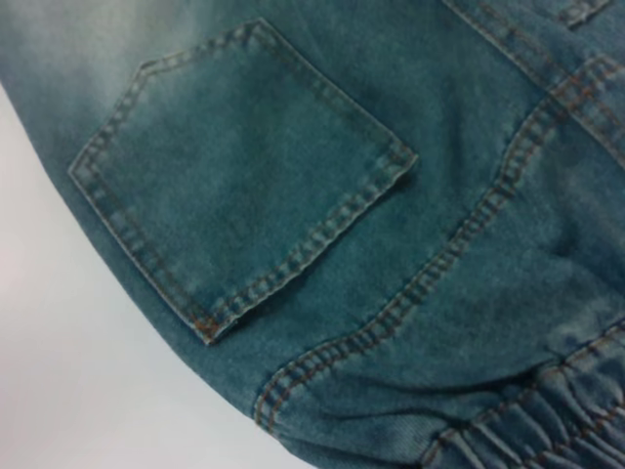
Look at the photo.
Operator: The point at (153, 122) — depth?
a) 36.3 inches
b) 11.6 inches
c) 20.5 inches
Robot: b
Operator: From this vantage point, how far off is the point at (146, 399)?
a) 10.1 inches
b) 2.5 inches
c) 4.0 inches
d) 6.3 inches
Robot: a
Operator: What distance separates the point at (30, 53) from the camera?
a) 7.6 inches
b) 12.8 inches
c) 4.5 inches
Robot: b
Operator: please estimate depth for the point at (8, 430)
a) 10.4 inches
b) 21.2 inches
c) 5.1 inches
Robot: a
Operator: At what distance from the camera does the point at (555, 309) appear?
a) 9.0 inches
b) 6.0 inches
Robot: a
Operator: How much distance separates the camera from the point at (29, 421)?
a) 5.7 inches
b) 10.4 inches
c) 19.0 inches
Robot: b
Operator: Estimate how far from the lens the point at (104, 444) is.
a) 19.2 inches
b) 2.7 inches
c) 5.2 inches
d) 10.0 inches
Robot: d
